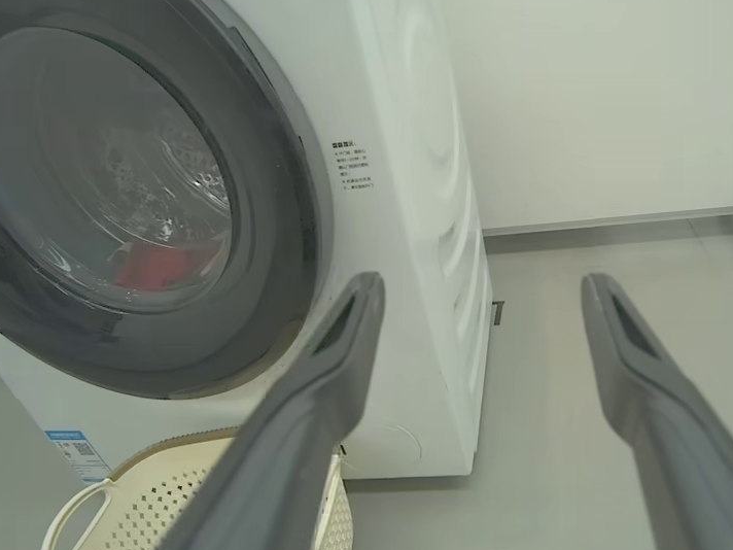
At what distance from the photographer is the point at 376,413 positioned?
60.5cm

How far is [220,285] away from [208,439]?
0.22m

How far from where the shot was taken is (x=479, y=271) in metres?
0.85

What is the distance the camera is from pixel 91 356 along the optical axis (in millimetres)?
607

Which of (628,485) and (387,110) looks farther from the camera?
(628,485)

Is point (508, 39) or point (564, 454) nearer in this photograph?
point (564, 454)

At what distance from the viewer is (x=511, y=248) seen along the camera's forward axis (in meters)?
1.21

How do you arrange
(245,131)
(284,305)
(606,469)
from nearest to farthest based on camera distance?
(245,131), (284,305), (606,469)

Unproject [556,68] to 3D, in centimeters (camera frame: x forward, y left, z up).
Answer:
(89.8, -34.5, 38.3)

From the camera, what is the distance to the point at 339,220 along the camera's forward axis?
489mm

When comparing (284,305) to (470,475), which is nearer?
(284,305)

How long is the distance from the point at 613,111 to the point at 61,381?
96.6 centimetres

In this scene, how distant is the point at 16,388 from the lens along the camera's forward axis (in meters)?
0.72

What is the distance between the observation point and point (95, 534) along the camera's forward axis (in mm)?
583

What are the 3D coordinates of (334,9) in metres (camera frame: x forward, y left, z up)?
(0.399, 0.024, 0.201)

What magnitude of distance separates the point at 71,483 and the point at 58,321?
0.40 metres

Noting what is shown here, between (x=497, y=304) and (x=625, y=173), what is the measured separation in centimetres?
37.3

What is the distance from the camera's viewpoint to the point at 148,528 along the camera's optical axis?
0.64 m

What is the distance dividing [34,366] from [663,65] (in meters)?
1.06

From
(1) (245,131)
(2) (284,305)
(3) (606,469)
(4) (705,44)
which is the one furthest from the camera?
(4) (705,44)

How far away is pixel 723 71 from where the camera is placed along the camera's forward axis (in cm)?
81.7

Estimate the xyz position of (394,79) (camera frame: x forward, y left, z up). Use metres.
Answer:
(0.471, -0.026, 0.178)

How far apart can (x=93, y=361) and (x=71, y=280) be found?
0.09 m
